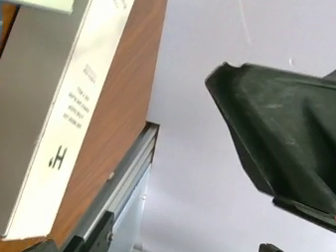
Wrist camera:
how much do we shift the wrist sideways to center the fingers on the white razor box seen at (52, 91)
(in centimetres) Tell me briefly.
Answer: Should be 4.9 centimetres left.
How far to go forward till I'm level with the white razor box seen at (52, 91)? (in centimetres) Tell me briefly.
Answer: Approx. 7.1 centimetres.
